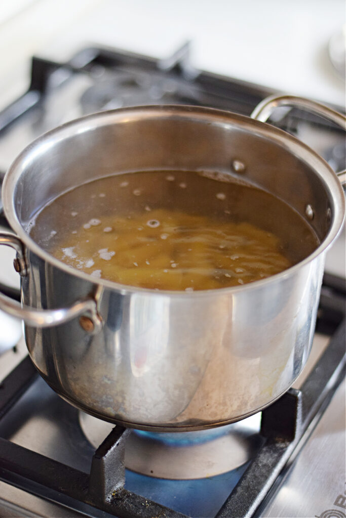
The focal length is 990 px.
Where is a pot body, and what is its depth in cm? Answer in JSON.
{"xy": [176, 348], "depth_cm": 64.1}
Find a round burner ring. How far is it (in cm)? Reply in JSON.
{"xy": [183, 449], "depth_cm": 76.4}
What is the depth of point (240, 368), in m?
0.664
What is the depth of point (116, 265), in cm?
73.5
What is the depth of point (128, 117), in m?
0.800
